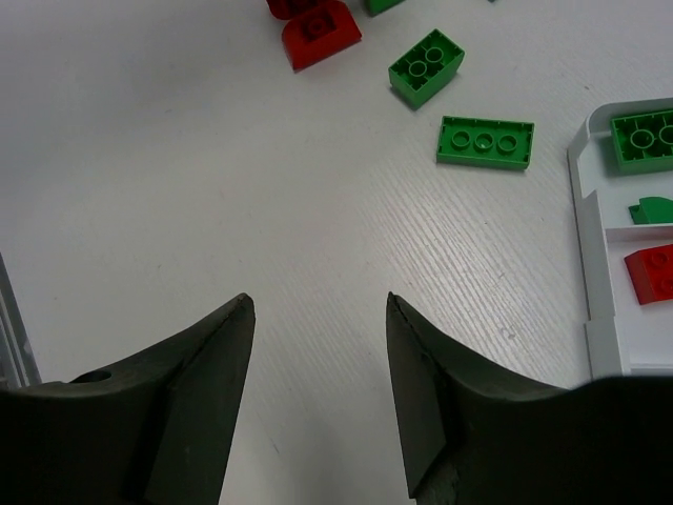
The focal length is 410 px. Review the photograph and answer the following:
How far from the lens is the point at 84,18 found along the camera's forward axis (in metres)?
0.425

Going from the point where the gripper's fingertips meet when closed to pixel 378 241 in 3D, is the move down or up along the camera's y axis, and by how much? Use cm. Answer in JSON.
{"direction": "up", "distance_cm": 2.9}

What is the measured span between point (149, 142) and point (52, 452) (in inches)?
14.61

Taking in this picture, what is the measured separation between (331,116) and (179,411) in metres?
0.297

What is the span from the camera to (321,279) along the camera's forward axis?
1.009 feet

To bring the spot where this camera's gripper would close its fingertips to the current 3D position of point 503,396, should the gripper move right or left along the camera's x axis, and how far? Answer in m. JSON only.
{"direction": "right", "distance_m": 0.032}

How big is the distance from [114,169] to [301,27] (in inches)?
8.19

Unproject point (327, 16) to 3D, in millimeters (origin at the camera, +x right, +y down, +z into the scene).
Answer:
(-8, -202, 340)

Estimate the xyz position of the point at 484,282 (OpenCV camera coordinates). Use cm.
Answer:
(10.1, 1.6, 28.3)

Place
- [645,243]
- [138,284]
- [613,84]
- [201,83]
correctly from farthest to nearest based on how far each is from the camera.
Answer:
[201,83], [138,284], [613,84], [645,243]

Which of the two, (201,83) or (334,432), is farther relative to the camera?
(201,83)

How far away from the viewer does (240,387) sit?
0.130 m

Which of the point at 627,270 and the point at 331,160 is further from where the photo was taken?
the point at 331,160

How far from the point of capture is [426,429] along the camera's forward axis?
3.33 inches

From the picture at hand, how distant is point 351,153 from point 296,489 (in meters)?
0.248

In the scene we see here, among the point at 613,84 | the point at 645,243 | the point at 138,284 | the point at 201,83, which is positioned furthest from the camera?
the point at 201,83

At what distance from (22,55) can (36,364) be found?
0.328 meters

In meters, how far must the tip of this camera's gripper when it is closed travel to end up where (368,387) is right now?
0.155

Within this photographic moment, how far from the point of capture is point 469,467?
0.207 ft

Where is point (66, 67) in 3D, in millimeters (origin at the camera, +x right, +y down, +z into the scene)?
(-275, -194, 414)

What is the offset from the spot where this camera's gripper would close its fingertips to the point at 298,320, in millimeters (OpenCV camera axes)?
(-22, 29, 155)

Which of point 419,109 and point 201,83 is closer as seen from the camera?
point 419,109

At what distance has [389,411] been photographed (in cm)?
27.7

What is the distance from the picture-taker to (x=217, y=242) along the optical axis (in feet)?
1.092

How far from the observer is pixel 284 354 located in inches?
11.85

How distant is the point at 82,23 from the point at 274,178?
0.963 ft

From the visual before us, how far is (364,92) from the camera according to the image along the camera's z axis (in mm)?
335
